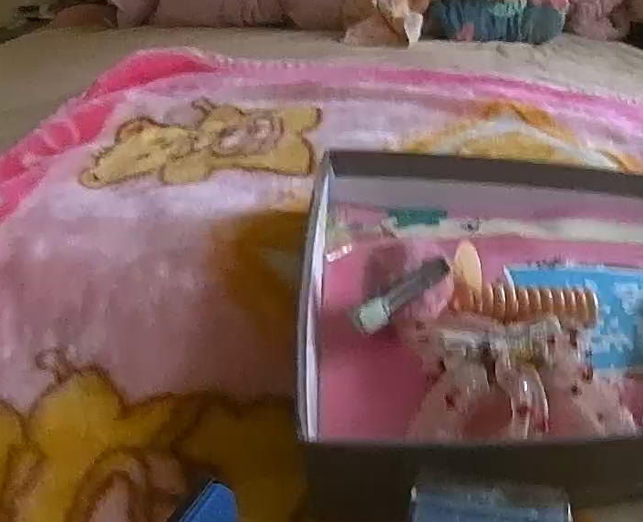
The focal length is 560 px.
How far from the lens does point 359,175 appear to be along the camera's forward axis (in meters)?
0.34

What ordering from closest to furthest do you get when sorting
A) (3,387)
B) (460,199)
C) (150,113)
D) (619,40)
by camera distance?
(3,387) < (460,199) < (150,113) < (619,40)

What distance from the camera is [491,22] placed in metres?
1.08

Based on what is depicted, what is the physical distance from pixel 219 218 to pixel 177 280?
2.68 inches

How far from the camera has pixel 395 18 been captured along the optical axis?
1008mm

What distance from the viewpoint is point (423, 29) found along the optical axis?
43.21 inches

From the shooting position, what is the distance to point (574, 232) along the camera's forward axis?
0.32 metres

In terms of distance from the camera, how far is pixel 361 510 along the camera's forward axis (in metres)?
0.16

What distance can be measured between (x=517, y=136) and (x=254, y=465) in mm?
413

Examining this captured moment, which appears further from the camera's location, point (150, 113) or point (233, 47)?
point (233, 47)

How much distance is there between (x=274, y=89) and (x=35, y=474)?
0.47 m

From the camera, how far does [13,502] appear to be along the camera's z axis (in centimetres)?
16.3

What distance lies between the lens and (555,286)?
268mm

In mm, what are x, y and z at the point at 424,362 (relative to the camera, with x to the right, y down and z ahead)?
(38, 38, 205)

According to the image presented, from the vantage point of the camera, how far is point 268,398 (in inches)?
8.32

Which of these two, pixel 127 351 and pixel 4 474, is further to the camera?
pixel 127 351

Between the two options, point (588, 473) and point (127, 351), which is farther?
point (127, 351)

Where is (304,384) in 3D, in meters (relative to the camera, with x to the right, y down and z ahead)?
(-0.006, 0.037, 0.166)

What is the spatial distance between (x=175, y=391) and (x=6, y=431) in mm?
75

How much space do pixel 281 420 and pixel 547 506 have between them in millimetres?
104

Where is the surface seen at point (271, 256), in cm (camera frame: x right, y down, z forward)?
(-2.7, -0.3, 30.0)

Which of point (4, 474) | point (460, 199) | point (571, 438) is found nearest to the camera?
point (571, 438)

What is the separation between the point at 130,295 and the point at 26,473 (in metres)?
0.11
